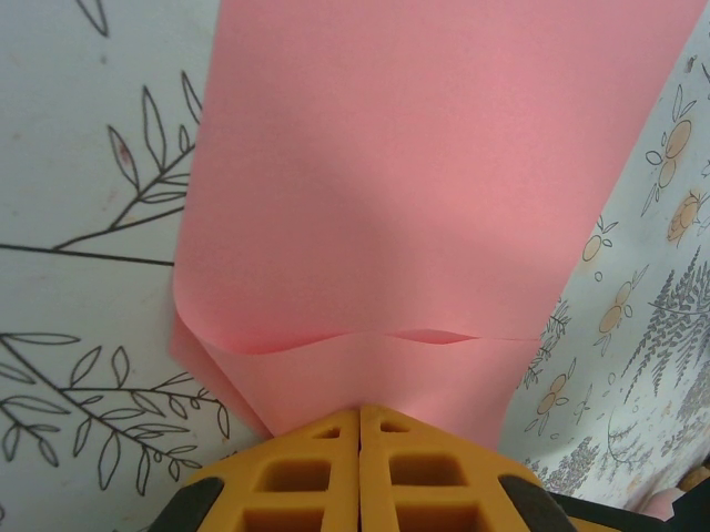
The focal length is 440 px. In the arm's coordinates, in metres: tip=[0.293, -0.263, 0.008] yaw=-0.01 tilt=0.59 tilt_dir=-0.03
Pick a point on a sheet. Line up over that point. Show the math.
Sheet: at (422, 200)
Going straight down, the gripper lands at: (355, 425)
Error right in the picture ≈ 0.015 m
Error up in the picture ≈ 0.048 m
Picture right, in the arm's axes = (cos(yaw), sin(yaw)) = (cos(-0.01), sin(-0.01)) = (1.000, -0.010)
Picture up, in the arm's axes = (-sin(yaw), cos(yaw)) = (0.010, 1.000)
Move = error right * picture right + error up * picture up = 0.015 * (1.000, -0.010) + 0.048 * (0.010, 1.000) = (0.015, 0.048) m
New position = tip + move = (0.293, -0.263) + (0.015, 0.048) = (0.308, -0.215) m
Length of the move = sqrt(0.015^2 + 0.048^2) = 0.050 m
Lined up before moving (within 0.02 m)? 0.050 >= 0.02, so no
